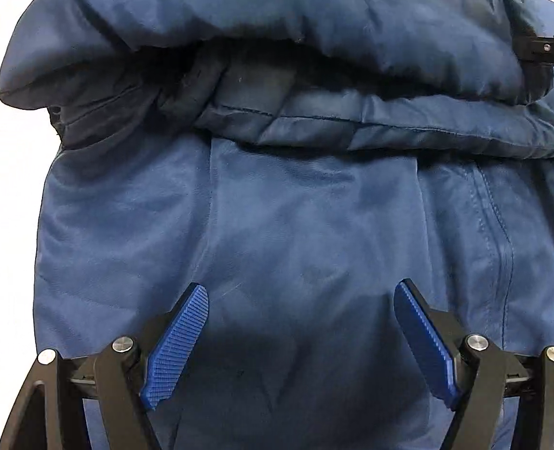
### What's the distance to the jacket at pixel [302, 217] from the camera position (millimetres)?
126

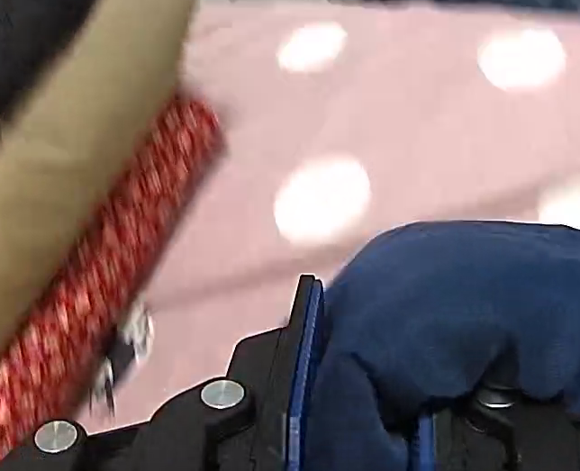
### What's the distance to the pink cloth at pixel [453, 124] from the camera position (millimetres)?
389

